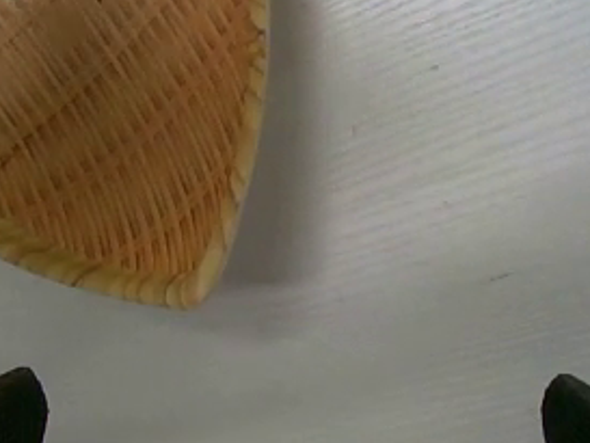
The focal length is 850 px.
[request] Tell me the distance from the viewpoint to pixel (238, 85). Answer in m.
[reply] 0.30 m.
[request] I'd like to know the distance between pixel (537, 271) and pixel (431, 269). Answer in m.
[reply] 0.04 m.
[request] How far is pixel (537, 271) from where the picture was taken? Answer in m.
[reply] 0.30 m.
